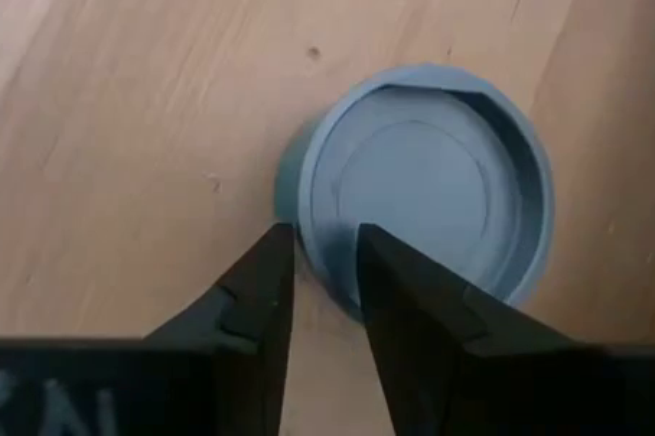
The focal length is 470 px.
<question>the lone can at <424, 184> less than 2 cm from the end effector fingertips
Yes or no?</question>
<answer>no</answer>
